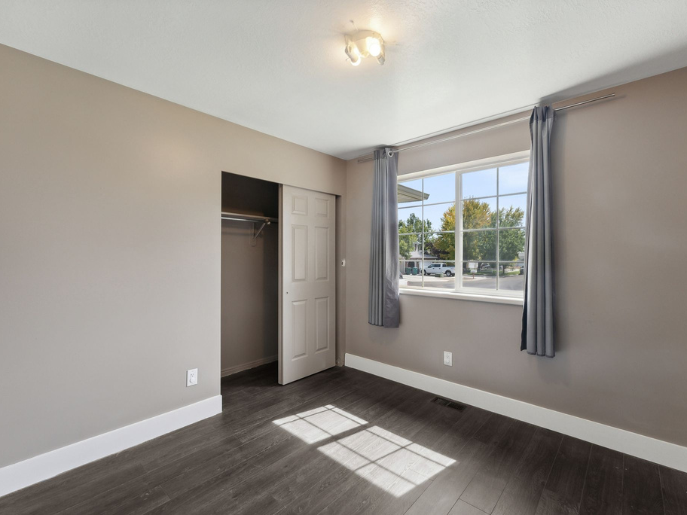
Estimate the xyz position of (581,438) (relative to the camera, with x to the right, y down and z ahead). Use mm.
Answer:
(1691, 1293, 2404)

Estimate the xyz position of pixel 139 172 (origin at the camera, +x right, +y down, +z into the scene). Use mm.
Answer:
(-1444, -604, 2291)

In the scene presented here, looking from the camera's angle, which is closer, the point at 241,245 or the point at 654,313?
the point at 654,313

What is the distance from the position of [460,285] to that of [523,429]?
1.23m

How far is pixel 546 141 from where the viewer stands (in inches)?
97.1

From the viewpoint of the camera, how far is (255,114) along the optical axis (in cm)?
267

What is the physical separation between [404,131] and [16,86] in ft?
8.99

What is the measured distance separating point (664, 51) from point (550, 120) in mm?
651

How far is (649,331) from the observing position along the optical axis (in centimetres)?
218

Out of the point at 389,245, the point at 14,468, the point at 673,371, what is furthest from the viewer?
the point at 389,245

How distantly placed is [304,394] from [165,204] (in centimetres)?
206

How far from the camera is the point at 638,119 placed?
2221mm

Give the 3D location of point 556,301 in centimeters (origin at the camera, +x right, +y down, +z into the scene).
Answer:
(158, 33, 250)

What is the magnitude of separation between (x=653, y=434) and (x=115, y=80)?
4.19 metres

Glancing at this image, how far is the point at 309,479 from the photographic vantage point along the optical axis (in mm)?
1955

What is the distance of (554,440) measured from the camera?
2.40m

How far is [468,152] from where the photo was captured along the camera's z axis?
3001mm

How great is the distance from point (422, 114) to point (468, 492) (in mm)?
2628

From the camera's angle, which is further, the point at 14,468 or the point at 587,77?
the point at 587,77

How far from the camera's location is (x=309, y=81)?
86.3 inches

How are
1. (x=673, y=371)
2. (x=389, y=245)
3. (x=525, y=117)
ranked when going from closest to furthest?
(x=673, y=371), (x=525, y=117), (x=389, y=245)

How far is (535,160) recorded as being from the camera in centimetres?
252
